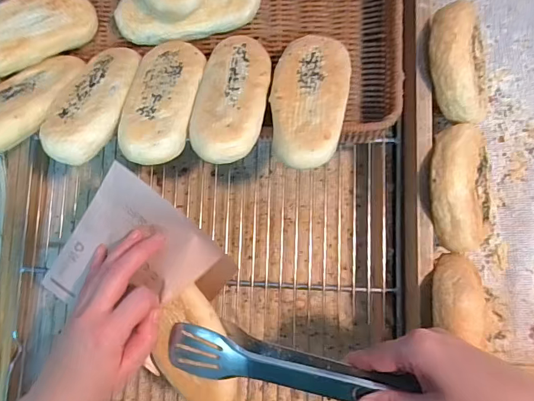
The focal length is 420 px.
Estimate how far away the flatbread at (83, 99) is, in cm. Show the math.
Opposite edges: (119, 47), (61, 163)
True size ≈ 12.2 cm
Apparent size = √((119 − 61)² + (163 − 47)²) = 130 px
Distance = focal length × true size ÷ apparent size = 420 × 12.2 ÷ 130 = 39.4 cm
